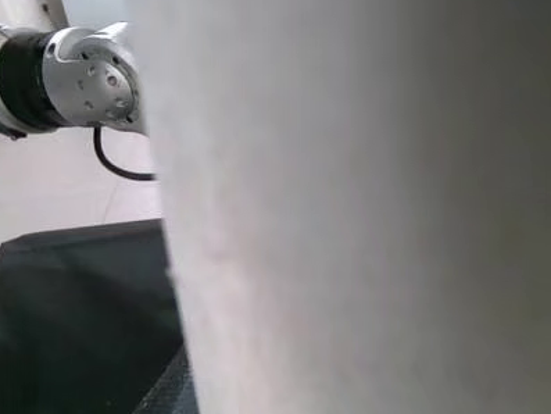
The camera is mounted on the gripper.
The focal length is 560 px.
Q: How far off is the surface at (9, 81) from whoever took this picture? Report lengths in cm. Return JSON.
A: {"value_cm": 38}
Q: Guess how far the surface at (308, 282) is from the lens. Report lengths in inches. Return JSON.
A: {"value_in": 2}
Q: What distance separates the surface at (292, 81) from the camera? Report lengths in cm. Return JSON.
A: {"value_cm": 5}
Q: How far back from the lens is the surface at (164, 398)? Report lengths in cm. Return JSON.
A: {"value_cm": 7}
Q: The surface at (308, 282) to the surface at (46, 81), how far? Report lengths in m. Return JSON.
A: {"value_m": 0.37}
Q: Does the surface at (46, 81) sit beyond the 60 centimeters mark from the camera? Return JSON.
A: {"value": false}
